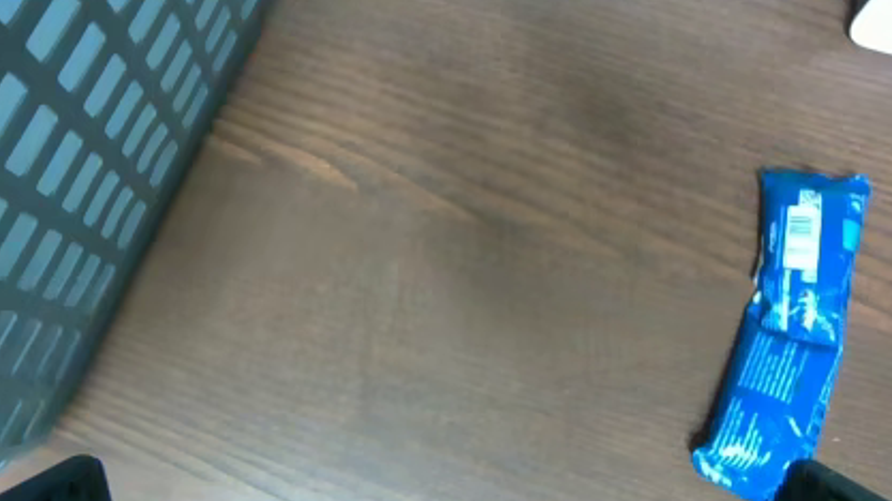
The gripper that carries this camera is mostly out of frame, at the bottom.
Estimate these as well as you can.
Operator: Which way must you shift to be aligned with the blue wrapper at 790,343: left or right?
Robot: Right.
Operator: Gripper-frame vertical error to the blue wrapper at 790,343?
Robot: Down 13.8 cm.
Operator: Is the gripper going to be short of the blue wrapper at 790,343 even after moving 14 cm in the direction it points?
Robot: Yes.
